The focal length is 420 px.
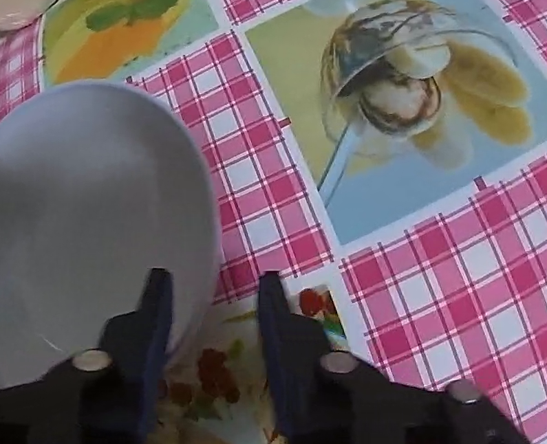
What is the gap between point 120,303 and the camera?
0.152 meters

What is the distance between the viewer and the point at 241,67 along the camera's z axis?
0.620 feet

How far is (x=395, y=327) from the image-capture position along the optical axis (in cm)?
14.2

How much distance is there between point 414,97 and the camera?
16.2 cm

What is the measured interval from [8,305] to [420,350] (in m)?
0.158

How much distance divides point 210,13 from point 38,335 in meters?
0.178

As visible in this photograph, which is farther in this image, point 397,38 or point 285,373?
point 397,38

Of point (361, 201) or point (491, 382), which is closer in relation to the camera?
point (491, 382)

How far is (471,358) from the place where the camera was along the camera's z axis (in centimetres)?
13.2

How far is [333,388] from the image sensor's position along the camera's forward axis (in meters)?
0.080

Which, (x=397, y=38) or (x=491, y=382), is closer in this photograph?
(x=491, y=382)

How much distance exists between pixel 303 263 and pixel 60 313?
0.100m

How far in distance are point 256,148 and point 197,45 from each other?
7.0cm

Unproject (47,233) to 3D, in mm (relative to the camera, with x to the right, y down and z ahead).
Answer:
(-95, 7, 162)

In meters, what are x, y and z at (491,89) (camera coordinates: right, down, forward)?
(0.093, -0.052, 0.154)

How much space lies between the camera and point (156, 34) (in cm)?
20.8

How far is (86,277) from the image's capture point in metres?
0.160

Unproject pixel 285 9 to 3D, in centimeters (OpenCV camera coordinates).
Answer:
(0.9, -10.4, 19.0)

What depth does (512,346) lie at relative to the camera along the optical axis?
0.129 m

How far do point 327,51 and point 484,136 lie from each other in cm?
7.8

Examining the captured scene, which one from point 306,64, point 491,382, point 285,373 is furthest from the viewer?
point 306,64

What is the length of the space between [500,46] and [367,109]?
7.1cm

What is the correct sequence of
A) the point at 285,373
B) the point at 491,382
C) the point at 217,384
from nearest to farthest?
1. the point at 285,373
2. the point at 491,382
3. the point at 217,384
